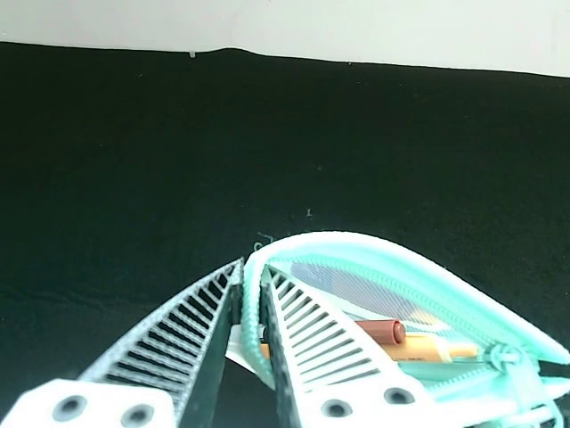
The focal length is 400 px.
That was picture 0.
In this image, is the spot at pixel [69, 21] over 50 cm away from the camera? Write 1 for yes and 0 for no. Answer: 0
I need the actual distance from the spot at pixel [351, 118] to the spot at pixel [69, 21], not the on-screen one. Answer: about 29.6 cm
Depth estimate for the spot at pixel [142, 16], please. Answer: about 39.7 cm
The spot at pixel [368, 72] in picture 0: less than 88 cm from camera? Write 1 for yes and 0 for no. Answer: 1
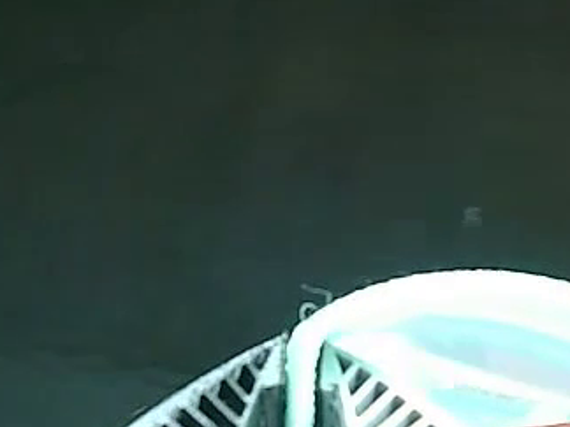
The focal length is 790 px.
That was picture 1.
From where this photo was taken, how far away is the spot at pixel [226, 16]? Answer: about 34.2 cm
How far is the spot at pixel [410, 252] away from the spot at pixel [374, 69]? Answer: about 8.0 cm
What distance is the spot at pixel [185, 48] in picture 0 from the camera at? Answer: about 38.5 cm
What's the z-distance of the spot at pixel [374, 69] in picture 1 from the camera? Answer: about 32.5 cm
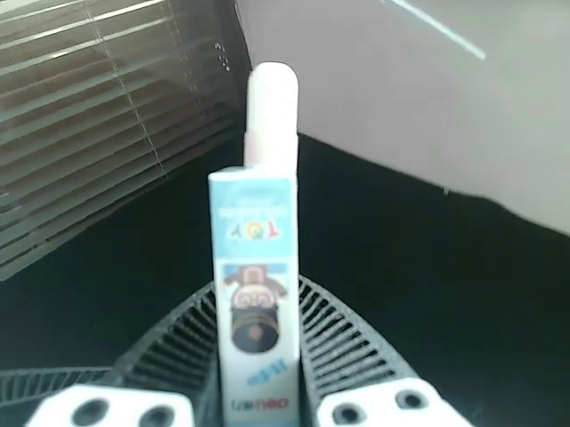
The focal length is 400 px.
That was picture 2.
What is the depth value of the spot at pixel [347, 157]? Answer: about 56.4 cm
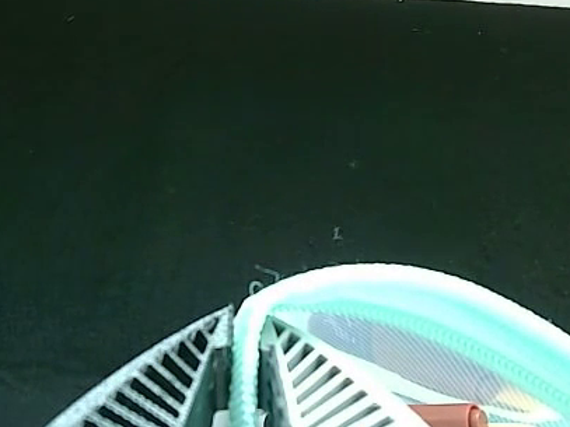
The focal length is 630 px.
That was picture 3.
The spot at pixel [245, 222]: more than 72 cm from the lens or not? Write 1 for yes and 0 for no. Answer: 0
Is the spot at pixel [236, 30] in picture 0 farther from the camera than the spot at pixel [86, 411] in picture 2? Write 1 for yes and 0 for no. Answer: 1
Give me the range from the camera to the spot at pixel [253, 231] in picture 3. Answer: about 32.1 cm
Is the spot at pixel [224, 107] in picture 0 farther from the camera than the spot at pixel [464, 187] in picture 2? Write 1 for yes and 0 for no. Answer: 0
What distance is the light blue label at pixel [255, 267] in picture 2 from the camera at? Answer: about 9.5 cm
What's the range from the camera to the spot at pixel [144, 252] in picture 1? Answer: about 30.8 cm
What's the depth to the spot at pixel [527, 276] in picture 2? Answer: about 37.5 cm
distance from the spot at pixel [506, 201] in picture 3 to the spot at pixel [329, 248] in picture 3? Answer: about 9.3 cm
